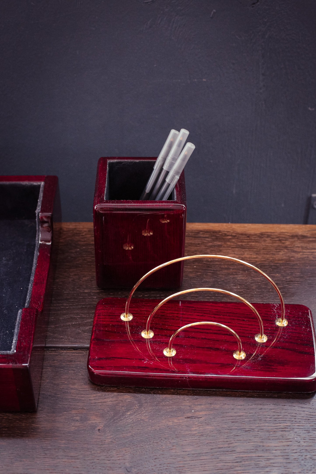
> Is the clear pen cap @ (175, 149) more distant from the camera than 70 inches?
No
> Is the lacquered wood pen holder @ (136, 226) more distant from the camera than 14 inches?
Yes
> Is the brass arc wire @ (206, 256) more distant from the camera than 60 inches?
No
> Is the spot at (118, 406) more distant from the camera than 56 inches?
No
